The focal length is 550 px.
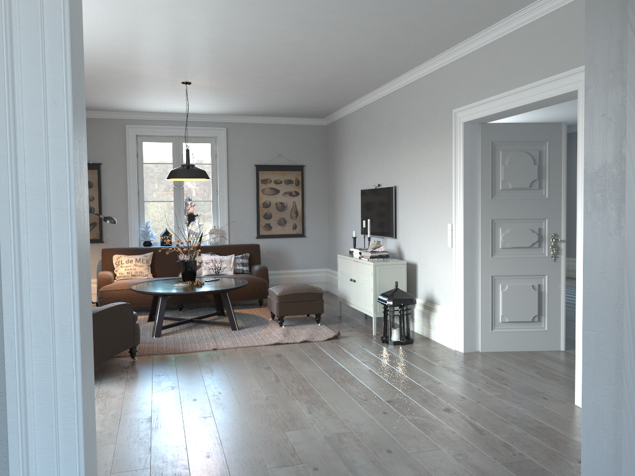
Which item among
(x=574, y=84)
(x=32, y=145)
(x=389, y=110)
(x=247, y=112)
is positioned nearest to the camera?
(x=32, y=145)

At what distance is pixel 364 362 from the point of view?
471 cm

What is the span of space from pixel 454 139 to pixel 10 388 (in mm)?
4471

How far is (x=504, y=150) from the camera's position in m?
4.92

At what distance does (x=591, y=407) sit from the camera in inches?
68.0

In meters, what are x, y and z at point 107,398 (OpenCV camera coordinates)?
(-1.48, 1.16, 3.87)

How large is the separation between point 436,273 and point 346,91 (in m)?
2.58

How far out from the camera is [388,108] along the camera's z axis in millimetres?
6453

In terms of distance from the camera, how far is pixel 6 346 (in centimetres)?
106

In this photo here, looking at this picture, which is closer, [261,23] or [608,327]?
[608,327]

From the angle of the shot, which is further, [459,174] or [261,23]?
[459,174]

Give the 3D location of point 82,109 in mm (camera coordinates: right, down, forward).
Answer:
(-536, -285, 1253)

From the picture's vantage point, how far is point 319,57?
5178 mm

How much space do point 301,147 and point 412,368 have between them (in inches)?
195

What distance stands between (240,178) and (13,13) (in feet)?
24.3

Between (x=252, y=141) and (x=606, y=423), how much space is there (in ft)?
24.0

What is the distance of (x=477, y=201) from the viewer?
16.3 feet

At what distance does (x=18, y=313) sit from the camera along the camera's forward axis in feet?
3.50

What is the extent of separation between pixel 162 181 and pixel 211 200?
763 mm

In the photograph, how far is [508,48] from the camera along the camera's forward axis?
4.26m

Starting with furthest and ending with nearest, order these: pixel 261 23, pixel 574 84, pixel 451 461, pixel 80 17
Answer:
pixel 261 23 → pixel 574 84 → pixel 451 461 → pixel 80 17

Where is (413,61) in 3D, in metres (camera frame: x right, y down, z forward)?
(0.93, -1.68, 5.33)

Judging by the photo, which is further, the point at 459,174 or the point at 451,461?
the point at 459,174
